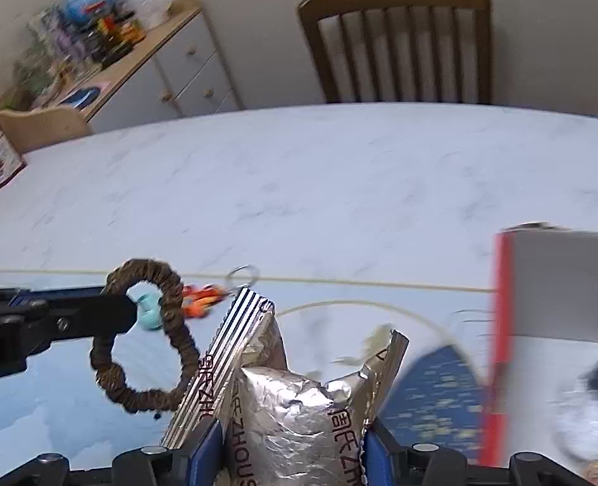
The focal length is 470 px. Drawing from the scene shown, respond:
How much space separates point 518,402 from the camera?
294mm

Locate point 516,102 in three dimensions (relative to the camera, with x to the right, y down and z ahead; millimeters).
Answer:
(602, -411, 1196)

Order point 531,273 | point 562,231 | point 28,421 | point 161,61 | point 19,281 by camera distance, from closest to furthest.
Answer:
point 562,231 → point 531,273 → point 28,421 → point 19,281 → point 161,61

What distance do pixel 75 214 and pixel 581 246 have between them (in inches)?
23.84

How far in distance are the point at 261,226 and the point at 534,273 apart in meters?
0.286

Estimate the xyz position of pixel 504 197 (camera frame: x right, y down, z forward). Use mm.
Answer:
(203, -50, 439)

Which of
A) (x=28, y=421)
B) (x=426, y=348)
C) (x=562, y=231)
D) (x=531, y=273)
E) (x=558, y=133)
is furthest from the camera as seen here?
(x=558, y=133)

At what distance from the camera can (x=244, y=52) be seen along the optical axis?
1.290 metres

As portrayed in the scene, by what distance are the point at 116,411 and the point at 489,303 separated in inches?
12.93

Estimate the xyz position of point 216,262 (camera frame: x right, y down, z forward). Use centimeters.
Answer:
(-8.2, 1.9, 47.0)

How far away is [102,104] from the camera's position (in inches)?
33.52

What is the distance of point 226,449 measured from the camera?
123 millimetres

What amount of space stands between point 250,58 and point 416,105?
2.786ft

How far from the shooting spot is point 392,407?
31.9 centimetres

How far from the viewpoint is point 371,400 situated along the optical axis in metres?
0.124

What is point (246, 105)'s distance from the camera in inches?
56.15

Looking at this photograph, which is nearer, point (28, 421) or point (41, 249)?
point (28, 421)

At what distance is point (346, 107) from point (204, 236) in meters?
0.267

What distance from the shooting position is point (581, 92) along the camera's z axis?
3.617 feet

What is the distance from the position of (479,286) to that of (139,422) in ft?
1.002

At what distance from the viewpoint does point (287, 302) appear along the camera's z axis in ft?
1.352

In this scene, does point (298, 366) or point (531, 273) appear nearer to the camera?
point (531, 273)

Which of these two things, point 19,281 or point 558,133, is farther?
point 19,281
